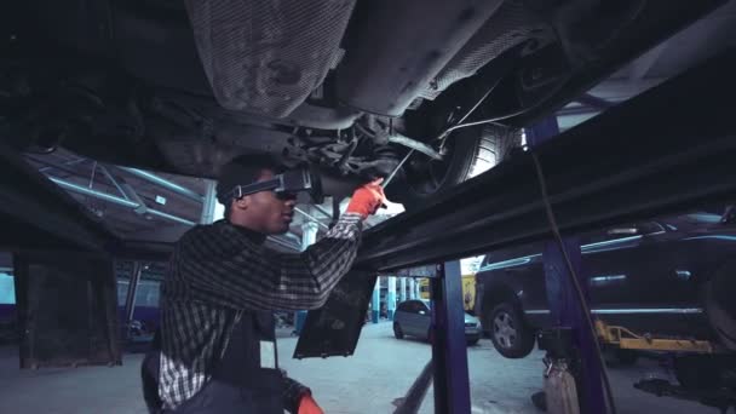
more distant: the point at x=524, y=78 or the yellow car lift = yellow car lift
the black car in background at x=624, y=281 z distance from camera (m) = 5.14
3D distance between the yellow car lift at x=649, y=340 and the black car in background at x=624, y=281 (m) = 0.72
